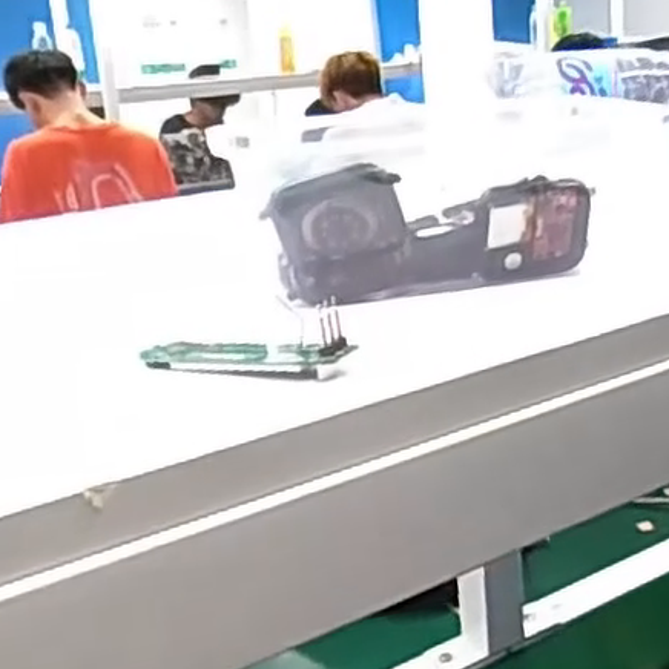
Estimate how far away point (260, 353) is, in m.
0.290
